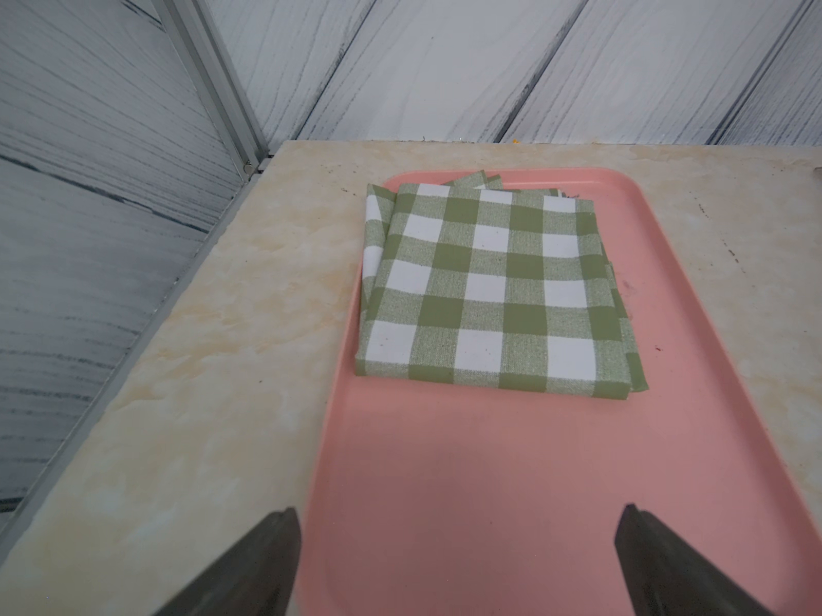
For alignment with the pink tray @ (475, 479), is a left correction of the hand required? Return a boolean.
False
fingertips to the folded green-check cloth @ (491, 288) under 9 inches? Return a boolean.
True
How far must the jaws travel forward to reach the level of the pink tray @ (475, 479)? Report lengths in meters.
0.054
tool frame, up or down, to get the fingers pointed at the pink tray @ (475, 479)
down
